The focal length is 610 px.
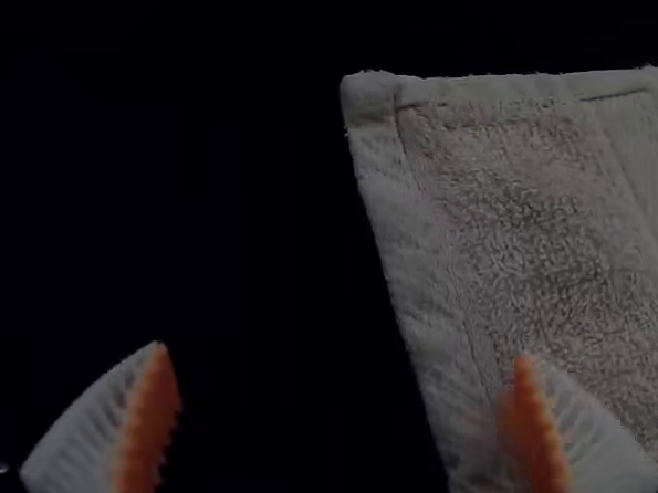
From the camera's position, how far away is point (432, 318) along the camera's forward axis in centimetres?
12.0

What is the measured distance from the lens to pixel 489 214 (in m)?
0.128

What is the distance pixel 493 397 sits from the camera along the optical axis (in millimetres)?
113

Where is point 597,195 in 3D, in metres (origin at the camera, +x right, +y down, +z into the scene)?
(0.063, -0.012, 0.131)

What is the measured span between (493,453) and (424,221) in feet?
0.165

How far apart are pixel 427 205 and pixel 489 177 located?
0.016 meters

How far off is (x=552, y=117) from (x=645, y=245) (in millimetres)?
39

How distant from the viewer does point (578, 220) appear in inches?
5.04

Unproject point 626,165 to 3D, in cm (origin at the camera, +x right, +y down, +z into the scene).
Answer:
(7.5, -2.1, 13.6)

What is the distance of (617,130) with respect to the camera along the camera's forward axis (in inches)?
5.53

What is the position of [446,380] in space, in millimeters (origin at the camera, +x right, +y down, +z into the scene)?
(23, 26, 115)

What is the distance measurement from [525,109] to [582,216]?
3.0cm

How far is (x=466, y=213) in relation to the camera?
0.128m

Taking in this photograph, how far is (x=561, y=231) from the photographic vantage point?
0.415 ft

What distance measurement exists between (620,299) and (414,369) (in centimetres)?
5.0

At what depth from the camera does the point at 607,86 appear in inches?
5.75

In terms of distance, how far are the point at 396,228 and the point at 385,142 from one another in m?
0.021

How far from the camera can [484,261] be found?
124 millimetres
